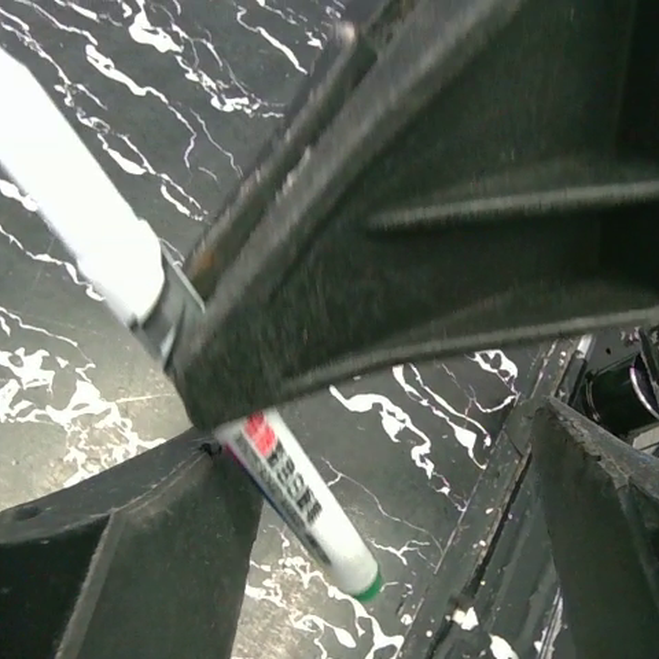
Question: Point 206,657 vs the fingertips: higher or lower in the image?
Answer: lower

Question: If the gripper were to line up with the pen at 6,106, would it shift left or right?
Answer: left

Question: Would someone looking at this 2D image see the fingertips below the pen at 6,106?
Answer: yes

